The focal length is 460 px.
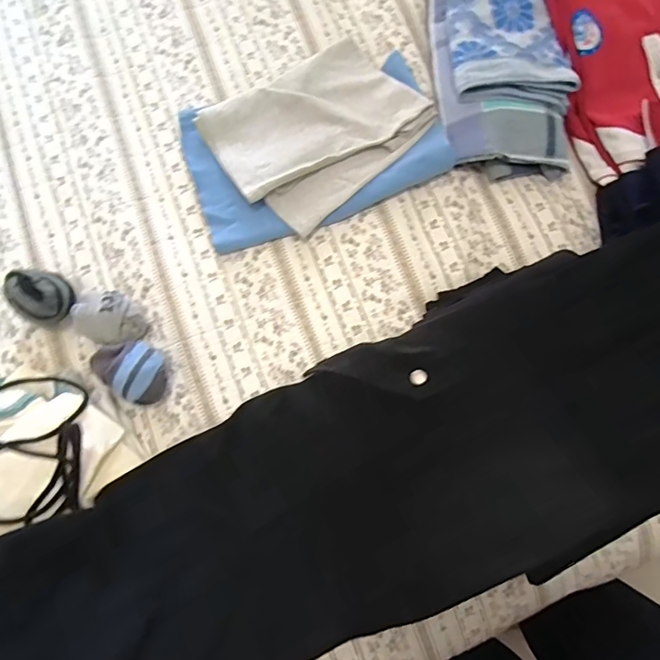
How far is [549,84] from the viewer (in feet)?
1.970

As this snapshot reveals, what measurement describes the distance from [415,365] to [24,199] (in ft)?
1.788

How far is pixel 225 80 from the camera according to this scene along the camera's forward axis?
641 mm

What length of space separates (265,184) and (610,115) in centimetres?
47.9

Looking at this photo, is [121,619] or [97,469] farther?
[97,469]

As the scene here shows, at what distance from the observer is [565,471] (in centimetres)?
55.1

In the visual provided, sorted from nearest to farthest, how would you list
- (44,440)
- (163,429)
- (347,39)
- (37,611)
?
1. (37,611)
2. (44,440)
3. (163,429)
4. (347,39)

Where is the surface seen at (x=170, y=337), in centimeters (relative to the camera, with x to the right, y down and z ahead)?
(-19.9, 1.0, 57.4)

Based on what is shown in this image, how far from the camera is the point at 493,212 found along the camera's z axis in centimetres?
62.0

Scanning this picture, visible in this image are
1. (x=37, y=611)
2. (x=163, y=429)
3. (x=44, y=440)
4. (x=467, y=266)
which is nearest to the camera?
(x=37, y=611)

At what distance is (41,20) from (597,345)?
0.860 meters

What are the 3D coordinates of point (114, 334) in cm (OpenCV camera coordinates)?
(-24.9, 0.5, 53.2)

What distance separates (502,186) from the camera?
2.098ft

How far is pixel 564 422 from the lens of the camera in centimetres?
55.6

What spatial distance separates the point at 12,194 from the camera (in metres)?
0.604

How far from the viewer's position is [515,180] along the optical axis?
25.39 inches

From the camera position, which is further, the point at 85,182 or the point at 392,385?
the point at 85,182

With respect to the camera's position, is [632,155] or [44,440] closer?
[44,440]

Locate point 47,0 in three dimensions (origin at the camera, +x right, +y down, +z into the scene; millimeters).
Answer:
(-406, -474, 663)

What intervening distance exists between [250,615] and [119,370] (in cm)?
29.7

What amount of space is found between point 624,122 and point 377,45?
35.6 cm

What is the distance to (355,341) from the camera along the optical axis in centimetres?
57.6

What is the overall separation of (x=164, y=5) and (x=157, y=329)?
47.8 centimetres
